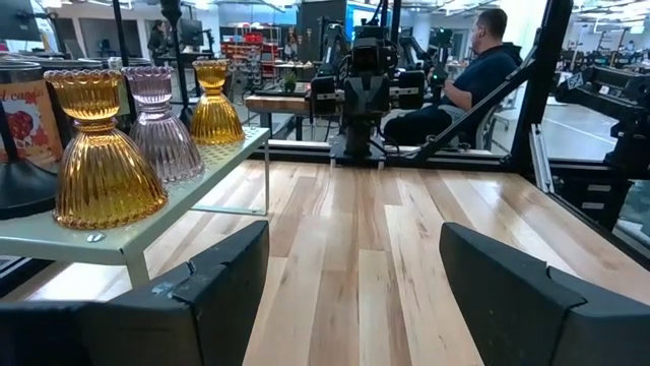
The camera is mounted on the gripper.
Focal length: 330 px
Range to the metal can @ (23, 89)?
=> Somewhere near 257 millimetres.
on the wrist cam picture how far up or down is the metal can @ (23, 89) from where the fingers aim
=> It's 39 millimetres up.
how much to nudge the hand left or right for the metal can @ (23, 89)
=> 251 millimetres left or so.
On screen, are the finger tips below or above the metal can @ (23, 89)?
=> In the frame, the finger tips are below the metal can @ (23, 89).
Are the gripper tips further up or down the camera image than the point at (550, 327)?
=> The gripper tips are further up in the camera image.
